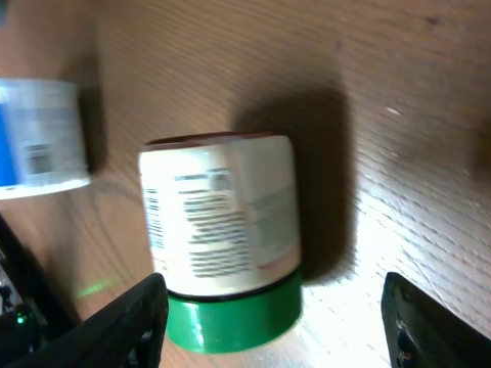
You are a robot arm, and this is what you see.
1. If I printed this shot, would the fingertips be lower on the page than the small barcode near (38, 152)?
yes
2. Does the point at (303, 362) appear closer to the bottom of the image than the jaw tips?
yes
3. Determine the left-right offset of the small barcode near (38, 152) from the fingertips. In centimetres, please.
17.3 left
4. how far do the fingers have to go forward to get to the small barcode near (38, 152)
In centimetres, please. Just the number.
15.8
